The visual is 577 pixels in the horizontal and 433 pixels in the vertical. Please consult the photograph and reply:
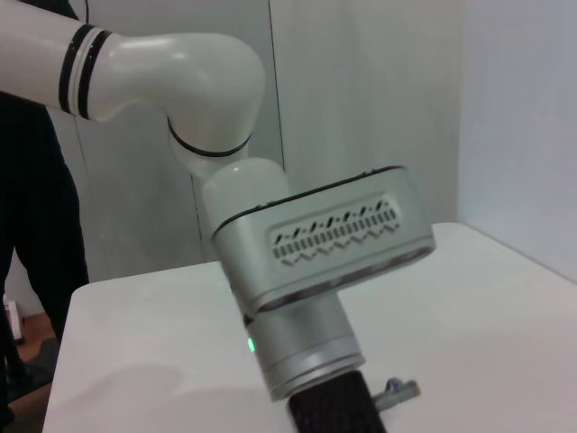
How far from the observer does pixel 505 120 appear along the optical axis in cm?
72.5

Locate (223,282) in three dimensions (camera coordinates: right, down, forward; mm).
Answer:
(-92, 84, 708)

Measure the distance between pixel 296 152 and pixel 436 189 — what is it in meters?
0.850

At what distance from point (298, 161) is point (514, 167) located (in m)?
1.222

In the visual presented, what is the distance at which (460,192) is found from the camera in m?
0.853

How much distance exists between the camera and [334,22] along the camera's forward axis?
1.451 meters

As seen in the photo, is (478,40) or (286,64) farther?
(286,64)

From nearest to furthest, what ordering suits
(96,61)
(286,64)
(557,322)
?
(96,61) → (557,322) → (286,64)

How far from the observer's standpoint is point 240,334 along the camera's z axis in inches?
23.14

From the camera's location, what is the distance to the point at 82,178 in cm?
189.3

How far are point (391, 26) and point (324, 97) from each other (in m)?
0.427

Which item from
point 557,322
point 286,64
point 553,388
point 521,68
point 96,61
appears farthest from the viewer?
point 286,64

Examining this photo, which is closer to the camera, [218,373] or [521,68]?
[218,373]

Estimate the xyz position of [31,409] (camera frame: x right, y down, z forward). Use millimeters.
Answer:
(-773, 563, 1619)

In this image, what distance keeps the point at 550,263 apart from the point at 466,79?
0.284 meters

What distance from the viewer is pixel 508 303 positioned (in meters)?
0.625

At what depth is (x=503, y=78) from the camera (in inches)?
28.18

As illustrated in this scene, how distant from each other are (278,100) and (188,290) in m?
1.411

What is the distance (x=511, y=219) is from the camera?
0.747 m

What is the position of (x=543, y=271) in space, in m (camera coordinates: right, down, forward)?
(0.315, 0.067, 0.697)

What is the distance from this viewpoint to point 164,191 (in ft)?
6.417

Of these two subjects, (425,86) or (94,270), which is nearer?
(425,86)

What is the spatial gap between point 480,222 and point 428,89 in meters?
0.396
